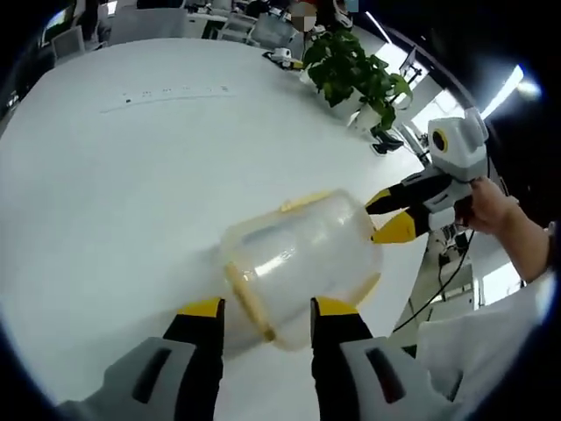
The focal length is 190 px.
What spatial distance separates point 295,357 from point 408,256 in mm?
356

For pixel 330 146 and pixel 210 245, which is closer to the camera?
pixel 210 245

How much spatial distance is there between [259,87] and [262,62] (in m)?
0.278

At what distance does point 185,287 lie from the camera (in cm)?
15.4

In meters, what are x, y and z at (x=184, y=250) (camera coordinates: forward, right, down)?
(0.170, -0.094, 0.038)

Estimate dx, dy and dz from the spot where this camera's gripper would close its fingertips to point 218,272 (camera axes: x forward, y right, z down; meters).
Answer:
(0.053, -0.057, 0.010)

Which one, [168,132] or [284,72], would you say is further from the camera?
[284,72]

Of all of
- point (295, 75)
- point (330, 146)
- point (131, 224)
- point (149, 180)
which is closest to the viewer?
point (131, 224)

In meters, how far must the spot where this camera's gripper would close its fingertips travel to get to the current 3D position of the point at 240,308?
0.072

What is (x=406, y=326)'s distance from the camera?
1.322m

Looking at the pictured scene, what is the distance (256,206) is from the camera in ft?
0.767

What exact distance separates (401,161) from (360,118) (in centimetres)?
35.6

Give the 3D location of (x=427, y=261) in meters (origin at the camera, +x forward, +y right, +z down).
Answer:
(2.019, 2.250, 0.733)

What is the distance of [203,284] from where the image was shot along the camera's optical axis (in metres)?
0.164

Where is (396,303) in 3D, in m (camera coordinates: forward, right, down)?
(0.271, 0.231, 0.174)

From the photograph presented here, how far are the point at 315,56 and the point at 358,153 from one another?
0.324 m

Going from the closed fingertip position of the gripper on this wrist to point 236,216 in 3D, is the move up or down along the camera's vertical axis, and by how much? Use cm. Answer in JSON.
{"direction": "up", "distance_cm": 4.6}

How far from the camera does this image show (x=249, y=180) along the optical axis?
0.248 meters

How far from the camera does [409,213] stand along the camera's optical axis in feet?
0.513

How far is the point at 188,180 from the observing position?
207 millimetres

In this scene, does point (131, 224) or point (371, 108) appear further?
point (371, 108)

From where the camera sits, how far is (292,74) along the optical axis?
1.941 ft

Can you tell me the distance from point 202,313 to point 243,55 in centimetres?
78.4

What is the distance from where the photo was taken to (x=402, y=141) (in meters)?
0.590

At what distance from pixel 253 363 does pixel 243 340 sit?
30 mm

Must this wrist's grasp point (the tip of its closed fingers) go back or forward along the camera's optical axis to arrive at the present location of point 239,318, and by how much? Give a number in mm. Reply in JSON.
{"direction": "forward", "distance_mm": 39}

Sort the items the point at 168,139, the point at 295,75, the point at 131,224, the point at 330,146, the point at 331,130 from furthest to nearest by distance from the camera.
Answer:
the point at 295,75 → the point at 331,130 → the point at 330,146 → the point at 168,139 → the point at 131,224
